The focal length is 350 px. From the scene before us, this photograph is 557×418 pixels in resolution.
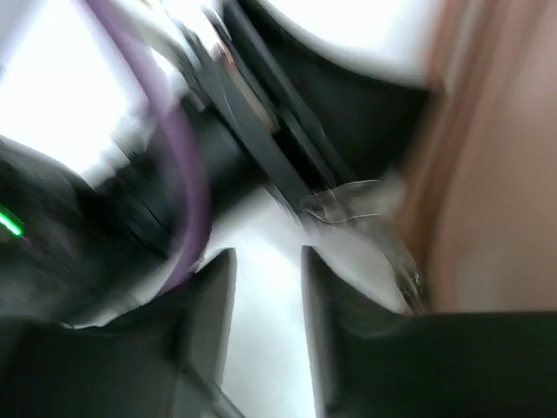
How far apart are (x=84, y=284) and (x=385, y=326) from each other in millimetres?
101

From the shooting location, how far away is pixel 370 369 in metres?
0.051

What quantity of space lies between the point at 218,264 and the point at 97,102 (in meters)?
0.319

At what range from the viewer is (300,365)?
0.827 feet

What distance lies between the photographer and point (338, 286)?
0.099 metres

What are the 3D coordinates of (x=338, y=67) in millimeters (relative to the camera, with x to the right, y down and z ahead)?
(25, -61, 146)

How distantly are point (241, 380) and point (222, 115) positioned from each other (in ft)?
0.706

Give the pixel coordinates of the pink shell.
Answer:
(496, 174)

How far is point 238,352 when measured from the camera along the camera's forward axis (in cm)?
27.0

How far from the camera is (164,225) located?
13.8cm

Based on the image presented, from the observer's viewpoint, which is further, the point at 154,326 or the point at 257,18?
the point at 257,18

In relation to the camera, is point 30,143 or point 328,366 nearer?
point 328,366

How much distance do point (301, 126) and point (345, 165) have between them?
2.6 cm

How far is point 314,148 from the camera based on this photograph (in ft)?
0.469

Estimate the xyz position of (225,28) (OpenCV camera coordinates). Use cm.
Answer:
(-2.0, -6.8, 12.6)

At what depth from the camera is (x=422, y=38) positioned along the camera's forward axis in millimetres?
253

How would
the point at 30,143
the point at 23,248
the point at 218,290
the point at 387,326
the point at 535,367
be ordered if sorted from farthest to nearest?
1. the point at 30,143
2. the point at 218,290
3. the point at 23,248
4. the point at 387,326
5. the point at 535,367

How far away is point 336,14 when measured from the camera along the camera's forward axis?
280 mm
